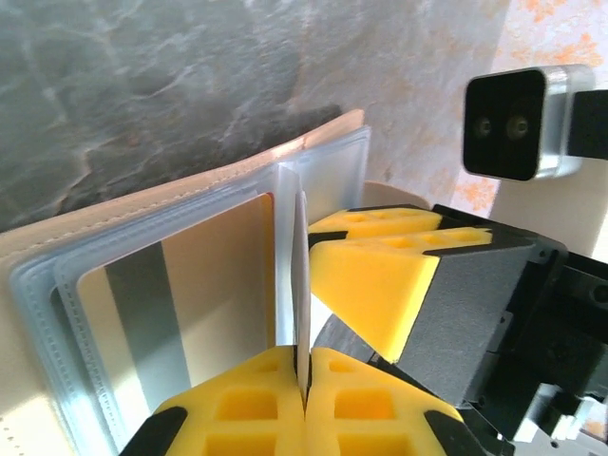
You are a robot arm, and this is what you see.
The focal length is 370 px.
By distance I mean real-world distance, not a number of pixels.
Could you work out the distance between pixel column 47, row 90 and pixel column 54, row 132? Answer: About 0.7 centimeters apart.
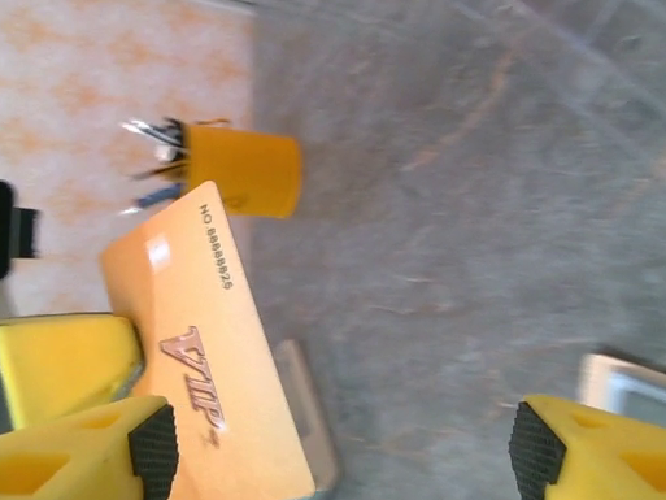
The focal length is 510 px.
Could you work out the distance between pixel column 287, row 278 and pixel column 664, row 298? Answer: About 39.9 centimeters apart.
